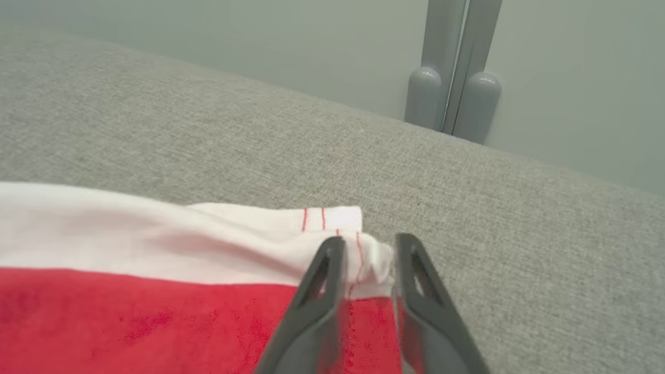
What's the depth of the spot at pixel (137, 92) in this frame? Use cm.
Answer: roughly 21.9 centimeters
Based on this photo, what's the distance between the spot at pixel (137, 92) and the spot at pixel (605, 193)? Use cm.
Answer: roughly 22.8 centimeters
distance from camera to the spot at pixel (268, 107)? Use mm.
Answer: roughly 210 millimeters
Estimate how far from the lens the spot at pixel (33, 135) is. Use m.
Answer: roughly 0.184 meters
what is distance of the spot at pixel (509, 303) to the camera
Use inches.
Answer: roughly 4.7 inches
